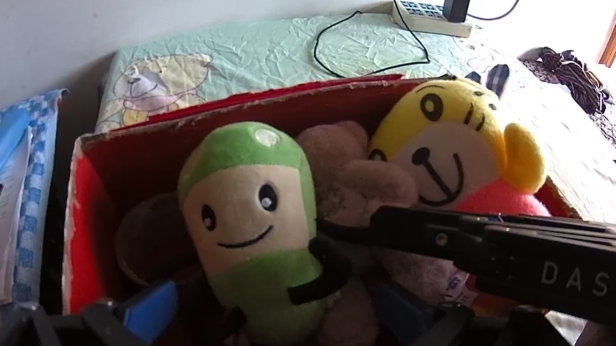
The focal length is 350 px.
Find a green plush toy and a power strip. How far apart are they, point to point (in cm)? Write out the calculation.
Green plush toy: pixel (247, 201), depth ≈ 17.5 cm
Power strip: pixel (421, 17), depth ≈ 56.9 cm
Offset across the image ≈ 45.4 cm
Depth offset = 56.9 - 17.5 = 39.4 cm
Total distance = √(offset across the image² + depth offset²) = √(45.4² + 39.4²) = 60.1 cm
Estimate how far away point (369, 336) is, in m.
0.178
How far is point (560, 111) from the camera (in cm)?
45.6
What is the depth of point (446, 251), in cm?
10.6
